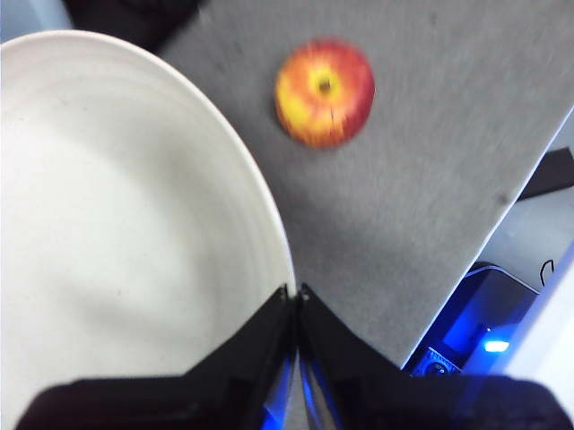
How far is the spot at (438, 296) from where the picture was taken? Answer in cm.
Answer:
~29.8 centimetres
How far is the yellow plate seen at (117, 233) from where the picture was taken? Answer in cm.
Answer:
~18.1 centimetres
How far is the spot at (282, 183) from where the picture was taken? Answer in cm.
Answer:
~33.3 centimetres
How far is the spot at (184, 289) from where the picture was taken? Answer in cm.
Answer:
~17.7 centimetres
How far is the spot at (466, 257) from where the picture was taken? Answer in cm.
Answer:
~30.3 centimetres
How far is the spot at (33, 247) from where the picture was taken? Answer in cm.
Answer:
~18.7 centimetres
